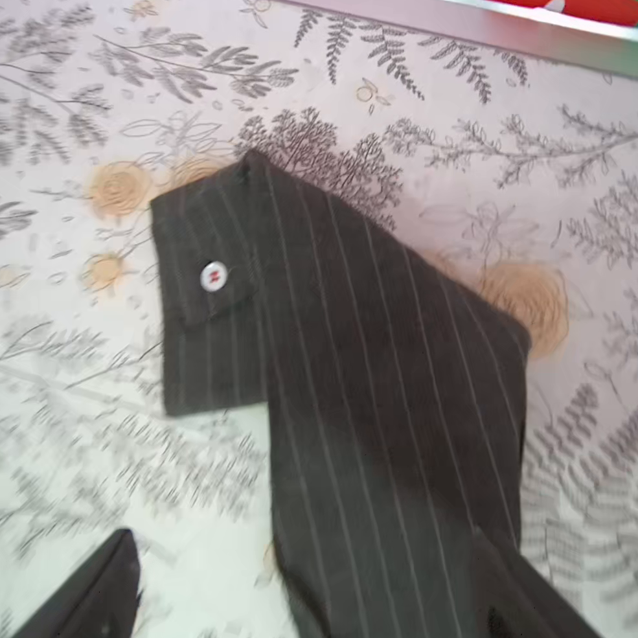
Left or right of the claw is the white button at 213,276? left
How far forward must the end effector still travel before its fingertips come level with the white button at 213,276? approx. 11.2 cm
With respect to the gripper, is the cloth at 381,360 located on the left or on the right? right
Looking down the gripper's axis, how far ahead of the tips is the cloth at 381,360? approx. 7.3 cm
